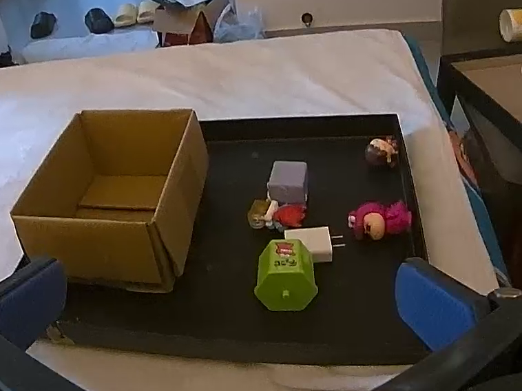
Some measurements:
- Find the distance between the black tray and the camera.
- 45.8 centimeters.
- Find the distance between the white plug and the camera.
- 50.7 centimeters.
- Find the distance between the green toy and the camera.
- 44.1 centimeters.
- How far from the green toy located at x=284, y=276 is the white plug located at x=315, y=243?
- 7.8 centimeters.
